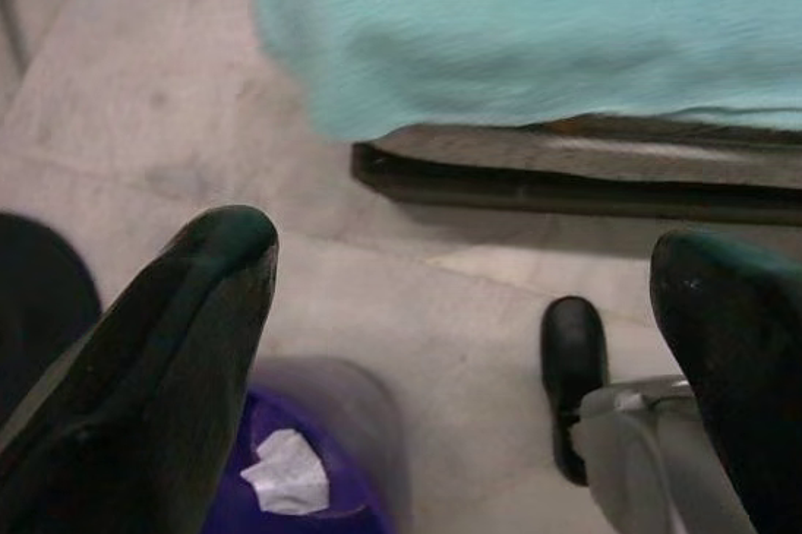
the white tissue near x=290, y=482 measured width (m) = 0.070
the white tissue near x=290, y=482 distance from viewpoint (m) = 0.615
